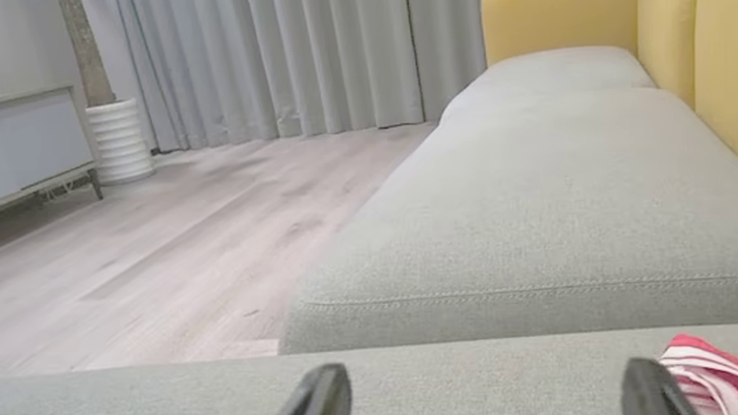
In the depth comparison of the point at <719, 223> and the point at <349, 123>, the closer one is the point at <719, 223>.
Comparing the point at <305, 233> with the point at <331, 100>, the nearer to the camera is the point at <305, 233>.
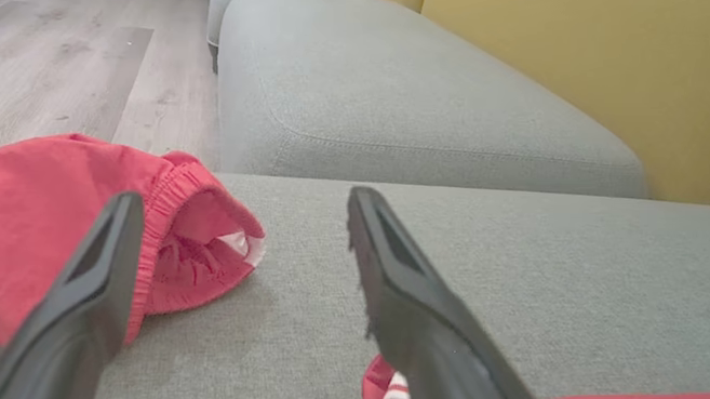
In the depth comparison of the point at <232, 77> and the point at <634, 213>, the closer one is the point at <634, 213>.
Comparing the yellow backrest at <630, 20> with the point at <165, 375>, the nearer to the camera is the point at <165, 375>.
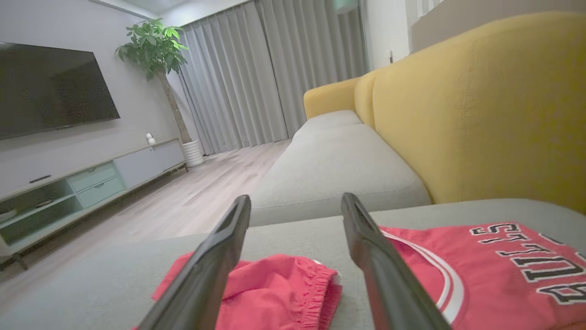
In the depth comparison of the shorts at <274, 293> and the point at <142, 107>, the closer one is the shorts at <274, 293>.
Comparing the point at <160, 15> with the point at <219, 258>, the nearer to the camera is the point at <219, 258>.
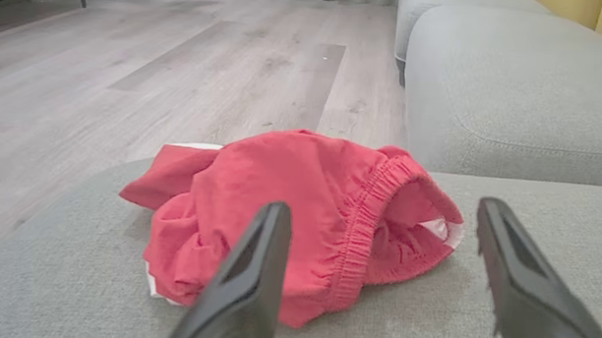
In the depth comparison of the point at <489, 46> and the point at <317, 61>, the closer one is the point at <489, 46>.
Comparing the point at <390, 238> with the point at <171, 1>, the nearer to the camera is the point at <390, 238>.
